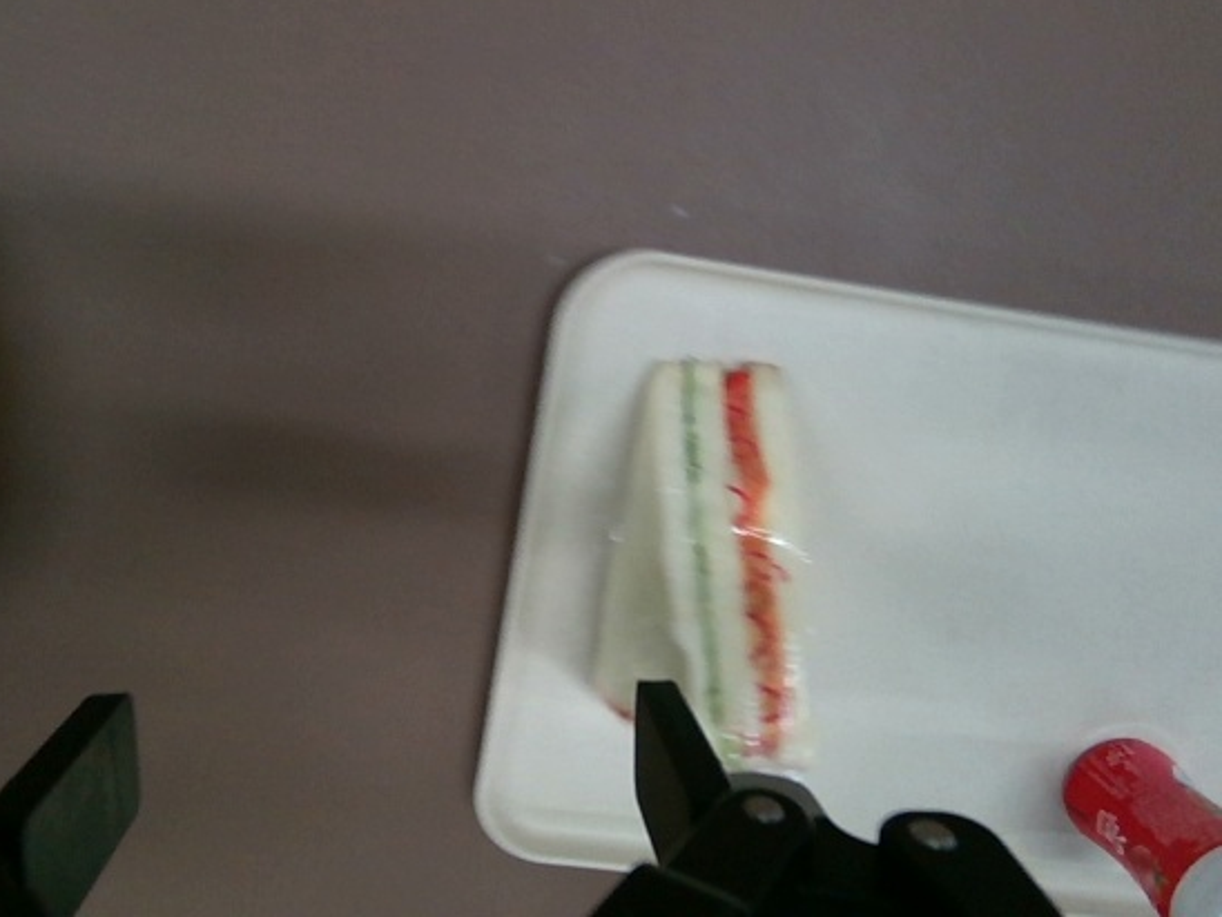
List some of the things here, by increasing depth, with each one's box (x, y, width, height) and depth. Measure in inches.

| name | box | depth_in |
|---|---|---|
| white tray | [475, 252, 747, 661] | 14.0 |
| red can | [1064, 739, 158, 178] | 14.2 |

